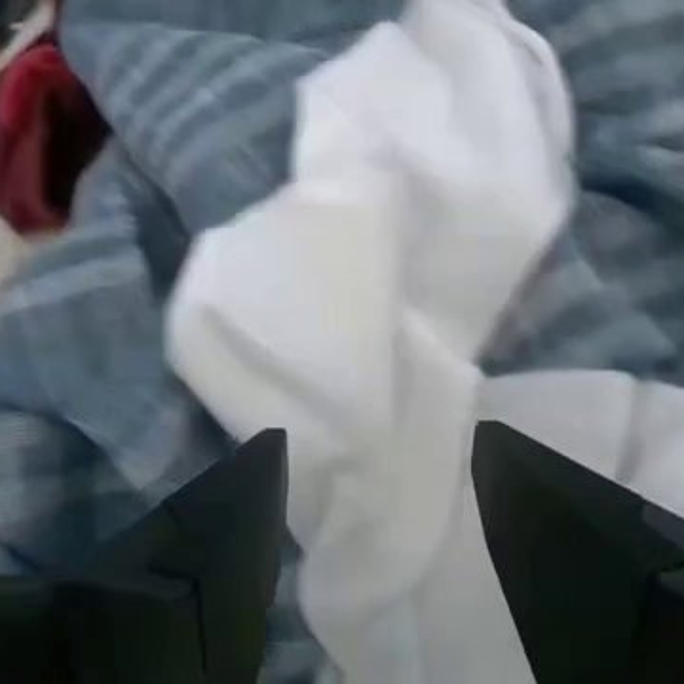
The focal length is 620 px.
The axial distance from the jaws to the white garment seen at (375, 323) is 27 millimeters.
